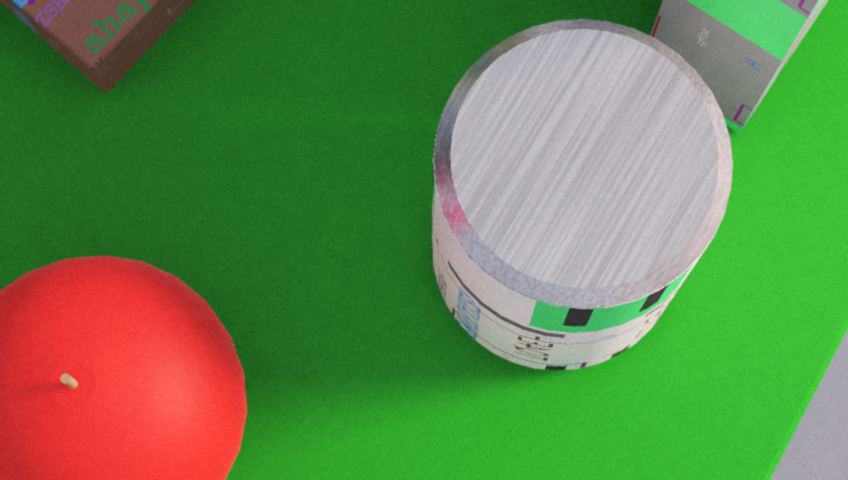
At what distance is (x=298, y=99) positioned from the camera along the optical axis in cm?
58.4

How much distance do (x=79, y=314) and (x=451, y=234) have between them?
0.102 metres

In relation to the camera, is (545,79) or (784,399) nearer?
(545,79)

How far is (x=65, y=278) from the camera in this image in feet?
1.660

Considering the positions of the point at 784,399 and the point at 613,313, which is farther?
the point at 784,399

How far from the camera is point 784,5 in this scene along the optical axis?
1.570ft

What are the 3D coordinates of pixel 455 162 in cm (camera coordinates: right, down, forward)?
(0.8, -1.9, 46.6)

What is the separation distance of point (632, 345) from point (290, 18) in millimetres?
146

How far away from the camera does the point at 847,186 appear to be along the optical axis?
0.578m

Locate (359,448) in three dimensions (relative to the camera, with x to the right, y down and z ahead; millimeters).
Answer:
(-19, 62, 560)

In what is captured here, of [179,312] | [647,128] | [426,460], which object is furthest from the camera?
[426,460]

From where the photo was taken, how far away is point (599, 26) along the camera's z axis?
47.5 centimetres

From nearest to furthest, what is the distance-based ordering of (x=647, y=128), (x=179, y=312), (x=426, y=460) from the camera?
(x=647, y=128) < (x=179, y=312) < (x=426, y=460)

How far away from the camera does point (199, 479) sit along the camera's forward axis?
50.6 cm

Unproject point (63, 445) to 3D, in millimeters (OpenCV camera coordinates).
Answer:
(-93, 53, 487)

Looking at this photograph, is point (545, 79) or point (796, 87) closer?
point (545, 79)

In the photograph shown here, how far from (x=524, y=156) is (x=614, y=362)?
120 mm

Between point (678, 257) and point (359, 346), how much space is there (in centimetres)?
13.6

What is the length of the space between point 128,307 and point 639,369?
0.519 ft

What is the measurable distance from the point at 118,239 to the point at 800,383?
8.24 inches

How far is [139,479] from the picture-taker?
49.3 cm

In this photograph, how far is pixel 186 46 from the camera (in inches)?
23.13

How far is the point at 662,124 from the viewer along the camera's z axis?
1.535 ft
